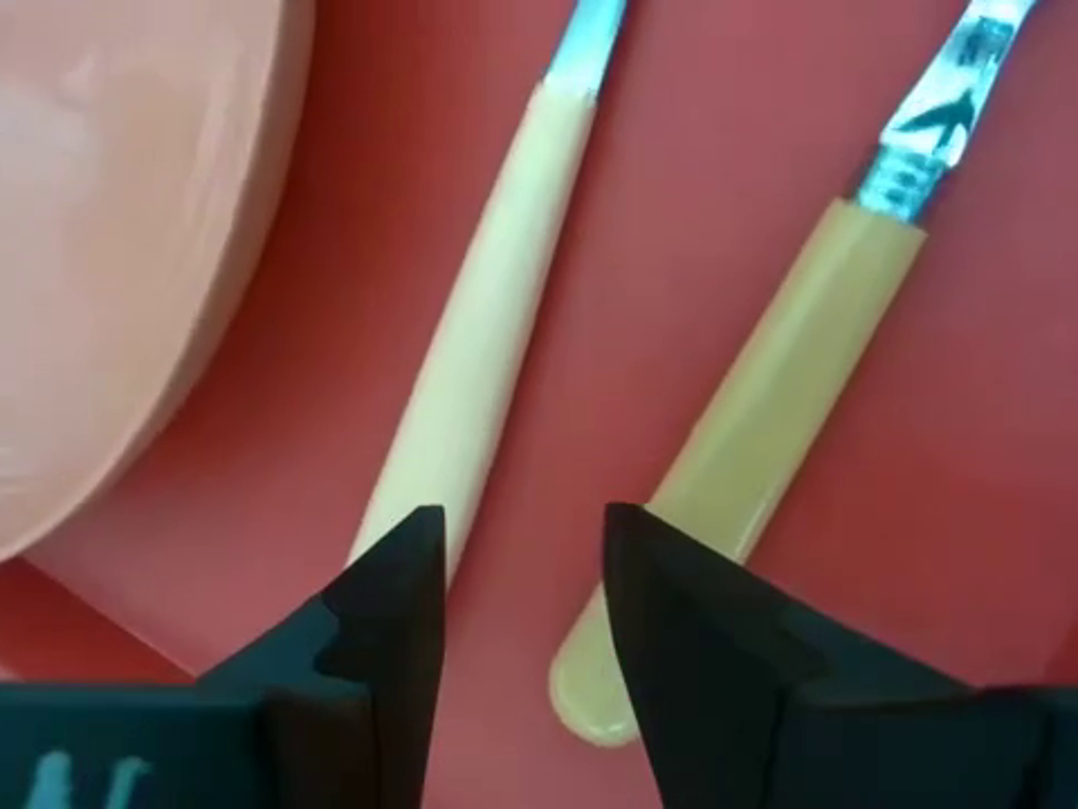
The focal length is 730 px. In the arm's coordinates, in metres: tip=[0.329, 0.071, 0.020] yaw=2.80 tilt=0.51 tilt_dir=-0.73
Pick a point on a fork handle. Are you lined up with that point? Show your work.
Fork handle: at (490, 317)
Going straight down, the gripper lands at: (569, 492)
Offset right in the picture: about -0.011 m
Offset up in the picture: about 0.031 m
Picture right, in the arm's axes = (cos(yaw), sin(yaw)) = (cos(2.80), sin(2.80)) = (-0.942, 0.335)
Picture up, in the arm's axes = (-sin(yaw), cos(yaw)) = (-0.335, -0.942)
Move = offset right * picture right + offset up * picture up = -0.011 * (-0.942, 0.335) + 0.031 * (-0.335, -0.942) = (0.000, -0.033) m
Target = tip + move = (0.329, 0.071) + (0.000, -0.033) = (0.329, 0.038) m
Length of the move = sqrt(0.000^2 + (-0.033)^2) = 0.033 m
Lined up (within 0.02 m)? 0.033 >= 0.02, so no
